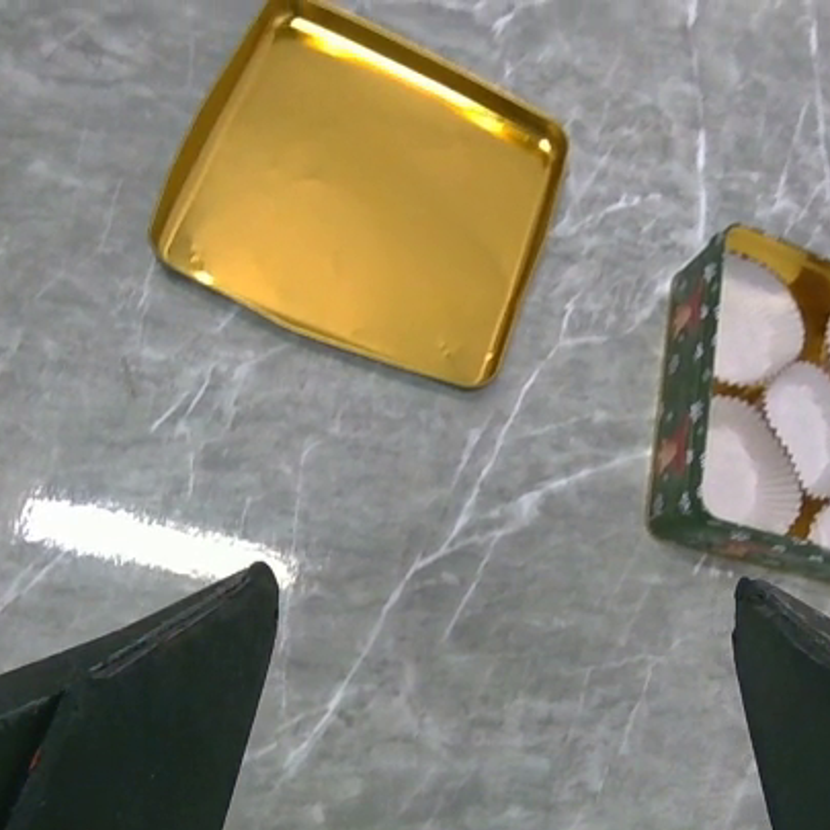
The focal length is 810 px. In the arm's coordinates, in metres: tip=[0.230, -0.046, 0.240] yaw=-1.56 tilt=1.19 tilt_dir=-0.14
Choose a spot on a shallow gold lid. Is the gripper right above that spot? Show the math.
Shallow gold lid: pixel (361, 193)
Where the gripper would land: (333, 668)
Gap right in the picture ≈ -0.006 m, ignoring height (the point only appears right of the landing spot because of the viewpoint)
Gap up in the picture ≈ 0.242 m
Picture right, in the arm's axes = (cos(yaw), sin(yaw)) = (cos(-1.56), sin(-1.56)) = (0.011, -1.000)
Picture up, in the arm's axes = (-sin(yaw), cos(yaw)) = (1.000, 0.011)
Move = gap right * picture right + gap up * picture up = -0.006 * (0.011, -1.000) + 0.242 * (1.000, 0.011) = (0.242, 0.009) m
Target = tip + move = (0.230, -0.046) + (0.242, 0.009) = (0.472, -0.037) m
Distance to move = sqrt(0.242^2 + 0.009^2) = 0.242 m
Lined up (within 0.02 m)? 0.242 >= 0.02, so no
